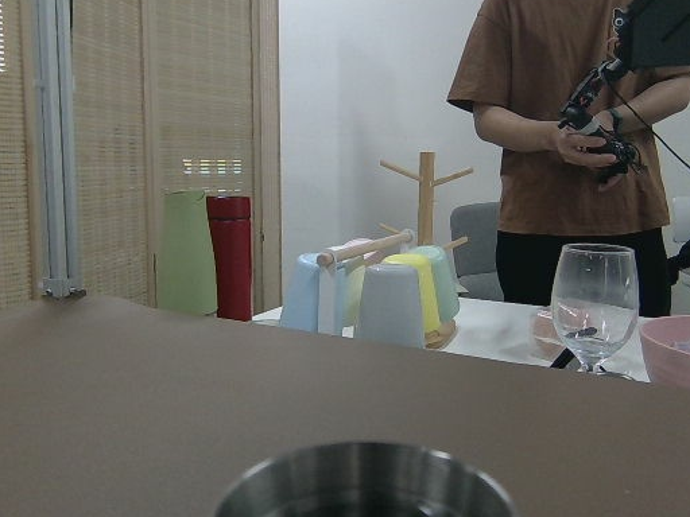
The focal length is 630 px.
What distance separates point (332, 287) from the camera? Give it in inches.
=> Roughly 26.3 in from the viewpoint.
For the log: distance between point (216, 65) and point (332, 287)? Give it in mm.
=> Best guess: 1273 mm.
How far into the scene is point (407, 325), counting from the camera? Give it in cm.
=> Looks like 65.0 cm.
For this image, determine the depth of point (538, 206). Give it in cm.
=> 147.2 cm, roughly.
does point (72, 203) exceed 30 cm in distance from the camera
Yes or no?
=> Yes
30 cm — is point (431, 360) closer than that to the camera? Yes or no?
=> No
